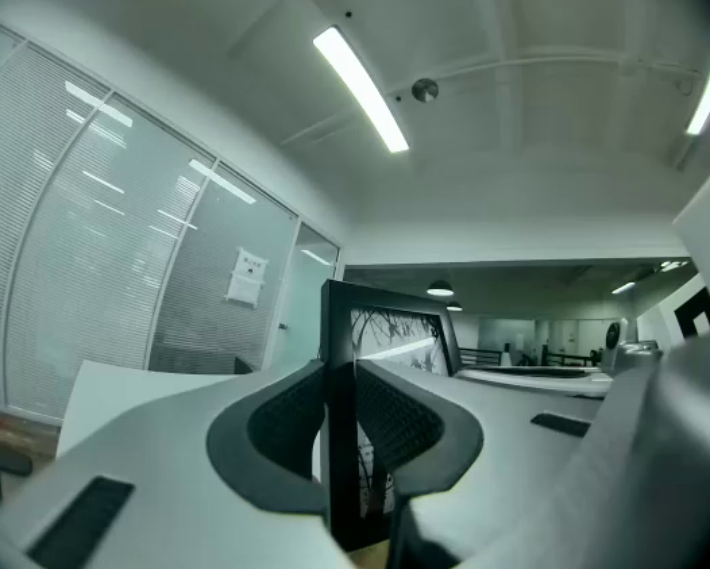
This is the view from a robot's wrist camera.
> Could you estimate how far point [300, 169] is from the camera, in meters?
2.390 meters
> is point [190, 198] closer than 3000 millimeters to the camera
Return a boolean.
True
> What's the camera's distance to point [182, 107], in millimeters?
1053 millimeters
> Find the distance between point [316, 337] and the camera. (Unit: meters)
3.058 meters
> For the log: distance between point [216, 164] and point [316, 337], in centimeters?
259.7 centimeters
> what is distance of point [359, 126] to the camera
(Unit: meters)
2.364 meters
